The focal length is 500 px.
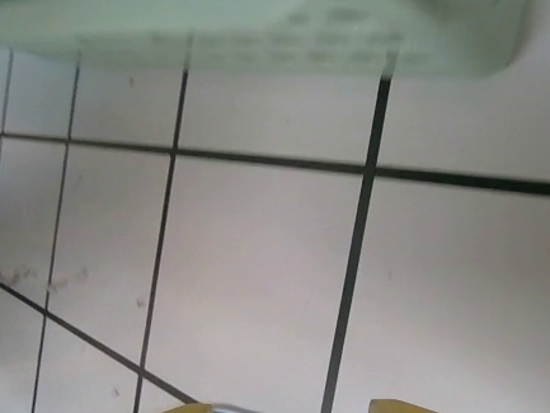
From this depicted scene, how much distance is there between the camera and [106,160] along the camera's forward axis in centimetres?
25.9

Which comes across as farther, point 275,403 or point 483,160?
point 275,403

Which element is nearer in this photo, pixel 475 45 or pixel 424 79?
pixel 475 45

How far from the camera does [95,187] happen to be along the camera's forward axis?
0.264 metres

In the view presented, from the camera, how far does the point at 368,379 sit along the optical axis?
0.148 meters

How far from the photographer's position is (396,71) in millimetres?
144

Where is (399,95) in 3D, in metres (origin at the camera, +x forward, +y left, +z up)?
(0.152, -0.037, 0.033)

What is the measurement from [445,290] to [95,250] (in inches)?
7.30

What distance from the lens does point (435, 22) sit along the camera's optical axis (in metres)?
0.097

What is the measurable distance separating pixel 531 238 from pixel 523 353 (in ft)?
0.094

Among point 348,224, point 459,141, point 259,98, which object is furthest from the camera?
point 259,98

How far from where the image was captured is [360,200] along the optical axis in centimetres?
15.7

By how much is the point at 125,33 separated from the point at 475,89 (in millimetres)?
90

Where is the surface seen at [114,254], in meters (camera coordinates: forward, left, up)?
(0.245, 0.078, -0.024)

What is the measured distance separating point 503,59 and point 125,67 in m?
0.186

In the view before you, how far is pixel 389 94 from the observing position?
154 mm

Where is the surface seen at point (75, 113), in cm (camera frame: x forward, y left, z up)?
(28.5, 11.1, 5.2)

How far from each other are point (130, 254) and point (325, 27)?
163 mm

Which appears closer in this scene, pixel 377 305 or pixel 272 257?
pixel 377 305

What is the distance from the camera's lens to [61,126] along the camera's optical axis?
29.4 cm

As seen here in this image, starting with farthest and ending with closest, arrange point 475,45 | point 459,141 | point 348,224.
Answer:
point 348,224
point 459,141
point 475,45

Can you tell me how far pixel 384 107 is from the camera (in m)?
0.155

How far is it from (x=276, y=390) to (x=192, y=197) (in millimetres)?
86
